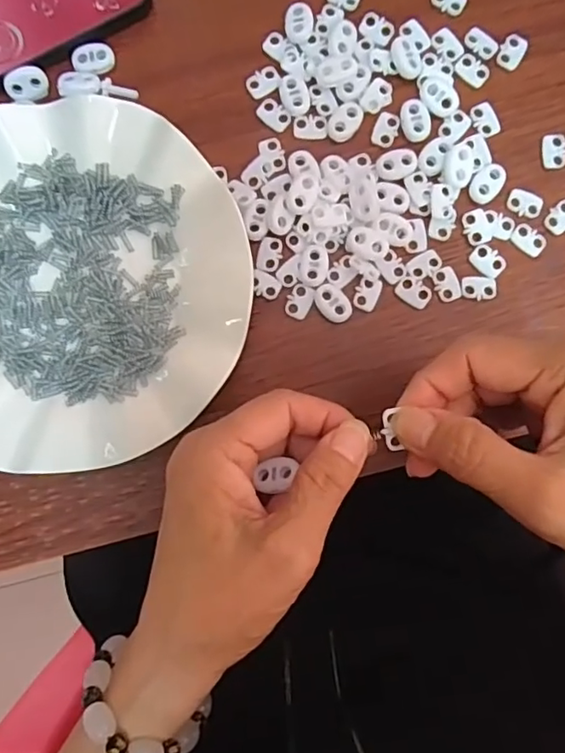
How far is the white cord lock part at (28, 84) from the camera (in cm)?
30.6
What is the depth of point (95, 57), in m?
0.308
